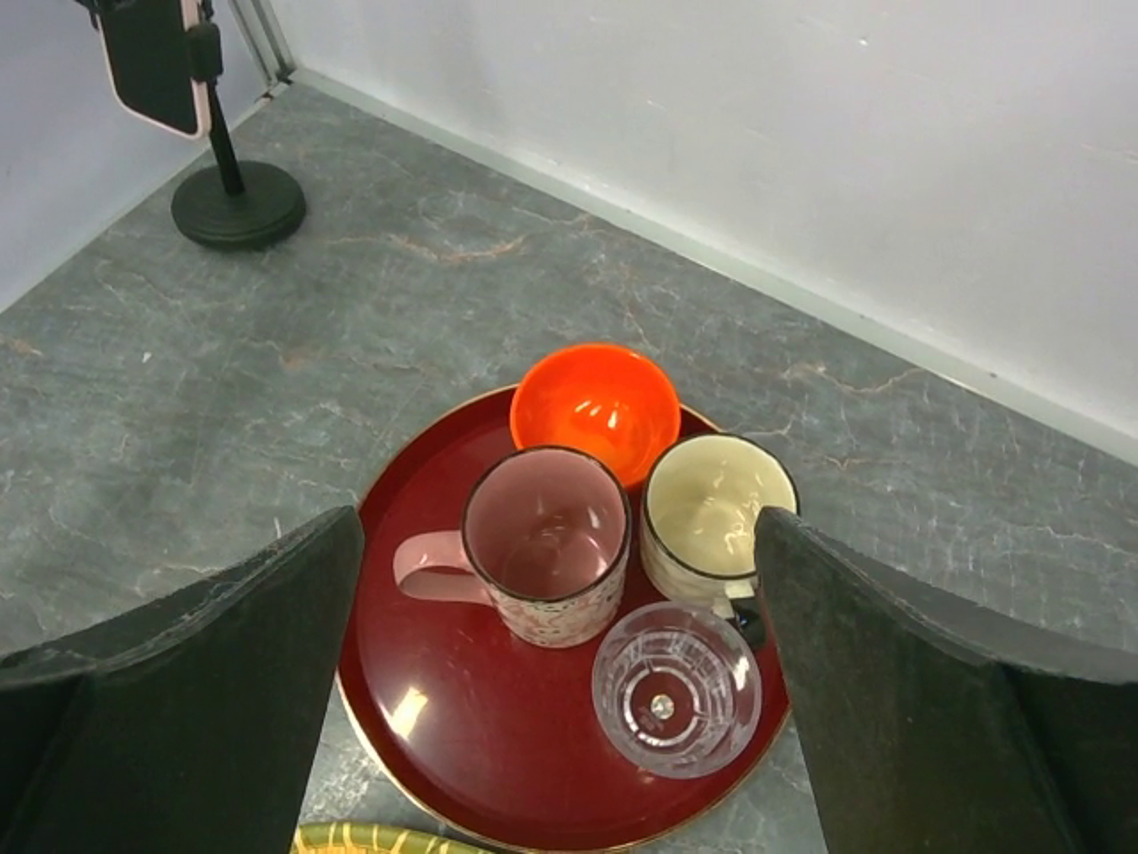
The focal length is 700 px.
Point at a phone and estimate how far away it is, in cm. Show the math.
Position in the image: (144, 31)
Edges: (109, 72), (190, 66)
Size in the image = √((190 - 109)² + (72 - 66)²) = 81 px
Physical size ≈ 5.3 cm
Depth = focal length × physical size / size in the image = 700 × 5.3 / 81 = 45.8 cm
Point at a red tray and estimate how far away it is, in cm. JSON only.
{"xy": [475, 719], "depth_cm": 42.2}
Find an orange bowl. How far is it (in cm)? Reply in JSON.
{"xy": [601, 401], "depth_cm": 48.7}
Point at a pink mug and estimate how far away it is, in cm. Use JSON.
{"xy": [539, 547], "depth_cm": 45.9}
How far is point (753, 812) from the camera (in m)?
0.397
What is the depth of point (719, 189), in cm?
56.7
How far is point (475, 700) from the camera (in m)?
0.428
